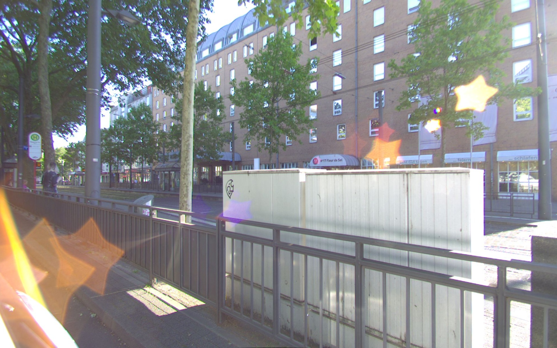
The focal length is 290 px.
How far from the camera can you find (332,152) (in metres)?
33.0

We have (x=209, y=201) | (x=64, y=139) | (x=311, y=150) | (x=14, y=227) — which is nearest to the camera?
(x=14, y=227)

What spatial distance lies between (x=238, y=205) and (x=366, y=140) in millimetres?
17334

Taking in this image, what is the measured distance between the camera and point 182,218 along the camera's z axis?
1046 centimetres

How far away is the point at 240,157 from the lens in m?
44.2

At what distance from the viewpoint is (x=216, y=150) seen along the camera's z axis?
31306mm

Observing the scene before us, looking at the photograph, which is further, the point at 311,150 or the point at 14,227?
the point at 311,150

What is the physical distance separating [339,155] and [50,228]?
24.9m

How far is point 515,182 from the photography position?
72.8 ft

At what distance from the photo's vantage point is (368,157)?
30061 mm

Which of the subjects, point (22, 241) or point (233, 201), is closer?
point (22, 241)

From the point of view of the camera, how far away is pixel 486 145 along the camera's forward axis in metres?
23.3

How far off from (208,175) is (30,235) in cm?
4368

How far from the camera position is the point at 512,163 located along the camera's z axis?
22433 millimetres

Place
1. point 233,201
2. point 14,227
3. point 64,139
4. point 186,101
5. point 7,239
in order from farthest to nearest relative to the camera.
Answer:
1. point 64,139
2. point 233,201
3. point 14,227
4. point 7,239
5. point 186,101

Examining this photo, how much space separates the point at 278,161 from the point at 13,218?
30.3 m

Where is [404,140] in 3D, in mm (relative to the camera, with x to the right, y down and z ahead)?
(12421, -3023, 27548)

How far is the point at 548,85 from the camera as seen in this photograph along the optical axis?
11514 mm

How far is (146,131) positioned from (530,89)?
126ft

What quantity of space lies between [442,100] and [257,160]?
3007cm

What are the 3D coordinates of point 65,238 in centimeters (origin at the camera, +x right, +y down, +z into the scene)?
(-475, 145, 659)

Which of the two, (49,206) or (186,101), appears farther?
(49,206)

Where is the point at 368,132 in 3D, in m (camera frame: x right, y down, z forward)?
(9.81, -4.09, 30.09)
